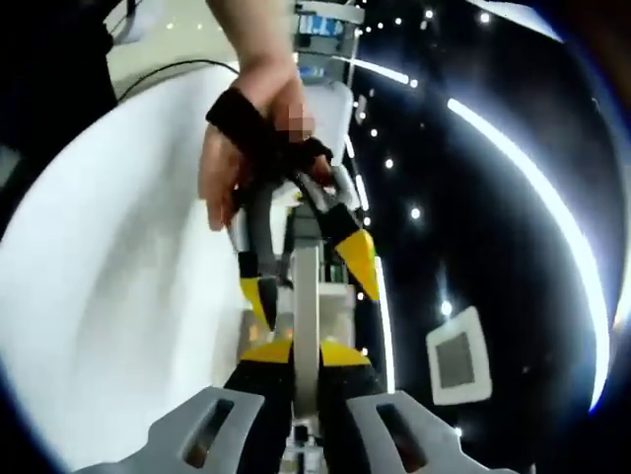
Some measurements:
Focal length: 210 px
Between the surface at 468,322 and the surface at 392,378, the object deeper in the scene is the surface at 392,378.
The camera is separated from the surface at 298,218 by 20 feet.
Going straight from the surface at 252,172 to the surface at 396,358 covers 13 feet.
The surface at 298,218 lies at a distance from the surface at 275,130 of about 19 feet.
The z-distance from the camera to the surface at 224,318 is 1 foot.
